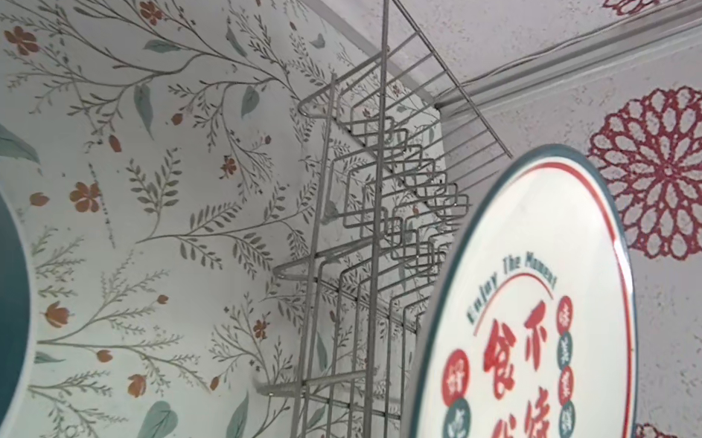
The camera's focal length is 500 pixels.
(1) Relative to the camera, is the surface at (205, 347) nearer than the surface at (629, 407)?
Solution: no
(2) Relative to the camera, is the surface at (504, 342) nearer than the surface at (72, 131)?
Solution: yes
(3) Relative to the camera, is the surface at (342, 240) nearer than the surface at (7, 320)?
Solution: no
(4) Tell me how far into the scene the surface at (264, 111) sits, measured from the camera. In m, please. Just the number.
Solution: 0.422
